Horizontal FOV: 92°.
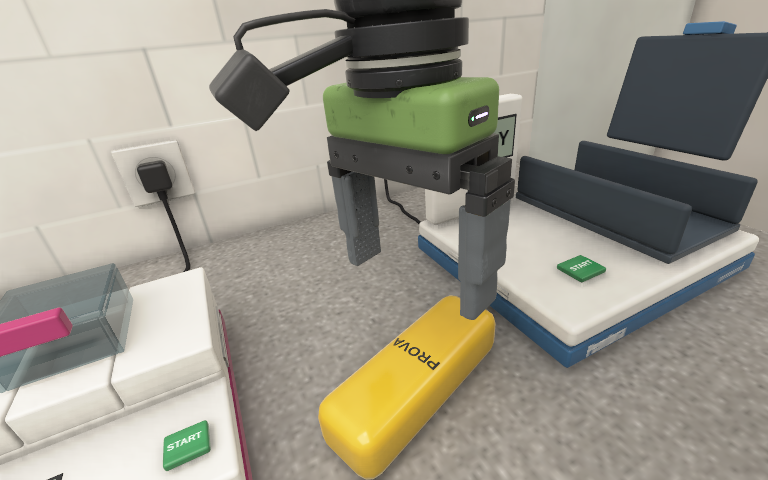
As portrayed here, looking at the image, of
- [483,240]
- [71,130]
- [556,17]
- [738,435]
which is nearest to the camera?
[483,240]

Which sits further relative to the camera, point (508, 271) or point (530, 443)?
point (508, 271)

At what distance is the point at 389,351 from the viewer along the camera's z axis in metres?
0.314

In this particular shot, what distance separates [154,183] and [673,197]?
0.692 m

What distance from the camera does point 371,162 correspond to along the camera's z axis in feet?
0.718

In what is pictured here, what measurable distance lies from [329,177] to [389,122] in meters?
0.489

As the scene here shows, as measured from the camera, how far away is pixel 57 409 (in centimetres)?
25.4

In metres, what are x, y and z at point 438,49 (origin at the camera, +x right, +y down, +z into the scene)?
(0.026, -0.090, 0.178)

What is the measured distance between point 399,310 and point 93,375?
282 mm

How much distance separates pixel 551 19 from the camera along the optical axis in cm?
74.8

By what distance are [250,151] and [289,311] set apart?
0.938ft

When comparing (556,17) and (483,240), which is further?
(556,17)

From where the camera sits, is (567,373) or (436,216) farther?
(436,216)

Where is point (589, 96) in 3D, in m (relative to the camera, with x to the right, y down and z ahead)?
(0.485, -0.339, 0.883)

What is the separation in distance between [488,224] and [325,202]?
1.708 ft

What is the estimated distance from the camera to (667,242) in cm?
38.2

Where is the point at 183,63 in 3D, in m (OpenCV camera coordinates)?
(-0.273, -0.240, 0.509)

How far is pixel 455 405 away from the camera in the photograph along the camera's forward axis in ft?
1.051

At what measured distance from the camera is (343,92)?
21.2cm

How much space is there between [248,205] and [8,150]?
295mm

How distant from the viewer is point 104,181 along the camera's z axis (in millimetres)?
524

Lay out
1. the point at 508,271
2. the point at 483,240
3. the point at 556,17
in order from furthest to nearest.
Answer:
the point at 556,17 → the point at 508,271 → the point at 483,240

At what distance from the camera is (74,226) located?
20.86 inches
